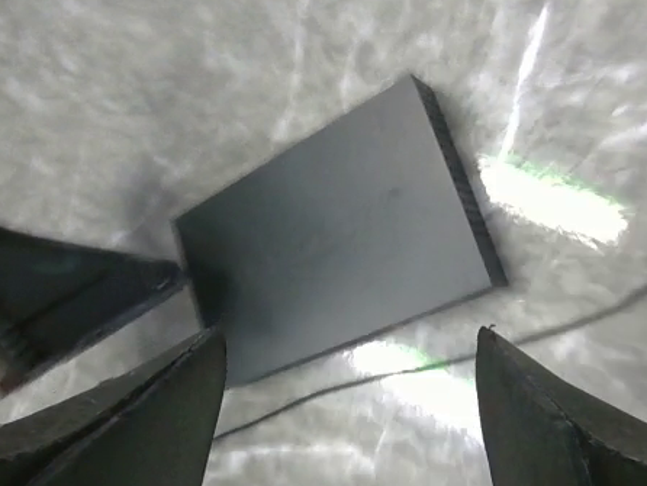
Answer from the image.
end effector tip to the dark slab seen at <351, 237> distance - 118mm.
